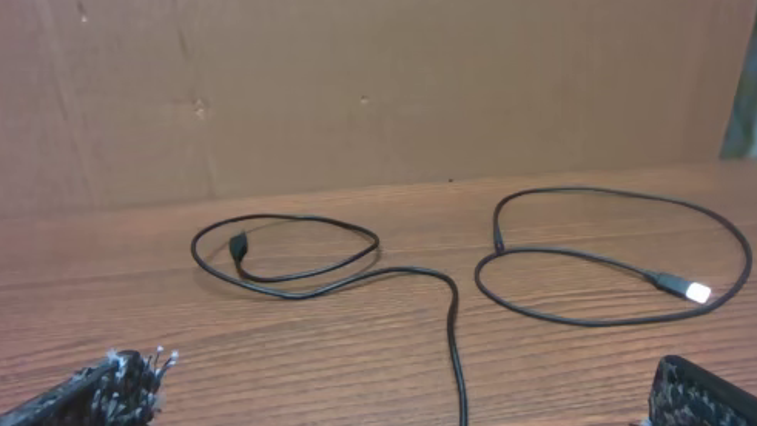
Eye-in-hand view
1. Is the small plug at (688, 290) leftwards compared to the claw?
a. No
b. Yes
a. No
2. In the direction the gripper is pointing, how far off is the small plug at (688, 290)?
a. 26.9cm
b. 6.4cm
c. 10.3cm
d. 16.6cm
a. 26.9cm
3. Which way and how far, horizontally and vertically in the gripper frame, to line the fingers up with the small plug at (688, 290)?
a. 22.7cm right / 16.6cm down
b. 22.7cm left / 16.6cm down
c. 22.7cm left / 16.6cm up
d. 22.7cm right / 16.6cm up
a. 22.7cm right / 16.6cm down
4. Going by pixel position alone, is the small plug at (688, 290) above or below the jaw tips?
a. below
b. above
b. above
